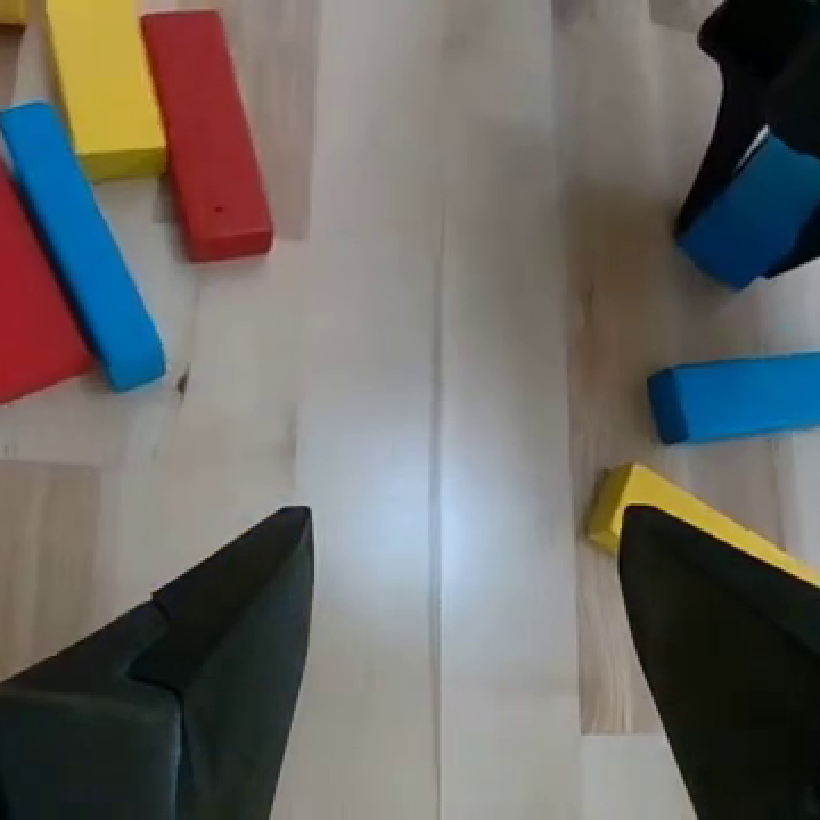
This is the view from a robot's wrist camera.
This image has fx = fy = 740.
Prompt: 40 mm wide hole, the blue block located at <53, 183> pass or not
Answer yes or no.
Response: yes

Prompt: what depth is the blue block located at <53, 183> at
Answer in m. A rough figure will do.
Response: about 0.19 m

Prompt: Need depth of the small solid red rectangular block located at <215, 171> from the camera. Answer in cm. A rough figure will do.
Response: about 21 cm

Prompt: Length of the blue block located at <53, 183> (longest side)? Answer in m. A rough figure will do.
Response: about 0.08 m

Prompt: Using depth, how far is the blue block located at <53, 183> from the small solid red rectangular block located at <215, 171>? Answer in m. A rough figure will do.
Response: about 0.04 m

